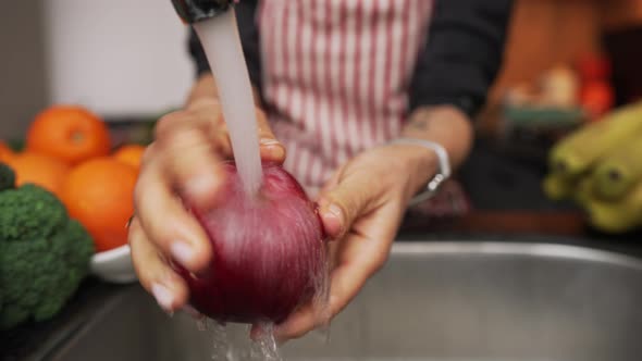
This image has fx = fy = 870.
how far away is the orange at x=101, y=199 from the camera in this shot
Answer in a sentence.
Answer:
The distance between the lens and the orange at x=101, y=199 is 0.696 metres.
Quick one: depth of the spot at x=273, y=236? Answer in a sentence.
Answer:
The range from the camera to the spot at x=273, y=236 is 0.488 metres.
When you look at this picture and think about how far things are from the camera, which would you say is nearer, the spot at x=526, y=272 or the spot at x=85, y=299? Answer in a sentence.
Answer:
From the camera's viewpoint, the closer of the spot at x=526, y=272 and the spot at x=85, y=299 is the spot at x=85, y=299.
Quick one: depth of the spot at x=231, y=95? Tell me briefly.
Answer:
The depth of the spot at x=231, y=95 is 0.467 metres.
